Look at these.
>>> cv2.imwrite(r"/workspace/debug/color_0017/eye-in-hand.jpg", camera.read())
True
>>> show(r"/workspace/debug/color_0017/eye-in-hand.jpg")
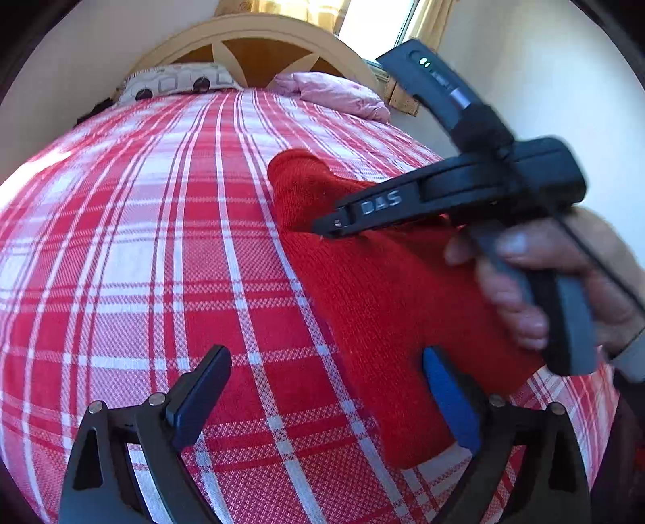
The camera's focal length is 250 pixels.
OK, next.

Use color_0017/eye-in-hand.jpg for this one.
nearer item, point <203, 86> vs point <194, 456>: point <194, 456>
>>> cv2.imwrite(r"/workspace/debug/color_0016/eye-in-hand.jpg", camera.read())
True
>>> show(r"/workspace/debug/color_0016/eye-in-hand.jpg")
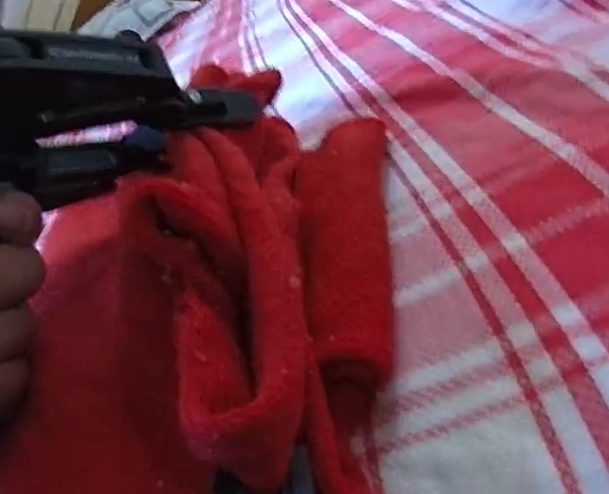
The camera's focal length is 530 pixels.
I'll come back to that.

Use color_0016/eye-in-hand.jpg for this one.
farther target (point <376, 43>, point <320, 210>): point <376, 43>
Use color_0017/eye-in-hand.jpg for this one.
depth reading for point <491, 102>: 122 cm
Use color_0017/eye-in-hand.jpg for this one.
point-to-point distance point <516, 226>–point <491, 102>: 213 cm
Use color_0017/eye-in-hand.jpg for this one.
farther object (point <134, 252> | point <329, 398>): point <134, 252>
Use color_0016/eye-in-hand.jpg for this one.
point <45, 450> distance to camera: 14 cm
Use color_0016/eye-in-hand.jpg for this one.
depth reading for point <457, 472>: 11 cm
